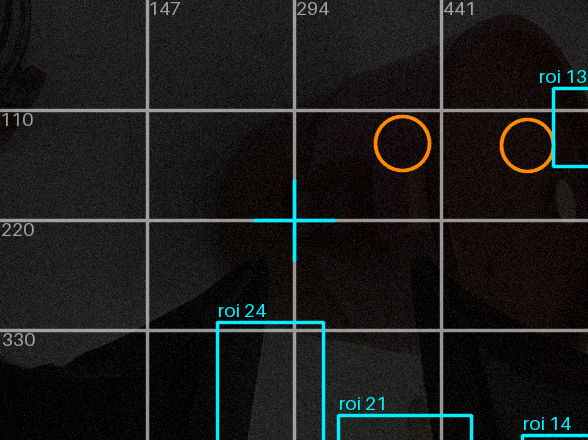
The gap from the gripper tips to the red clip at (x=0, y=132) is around 15.1 cm.
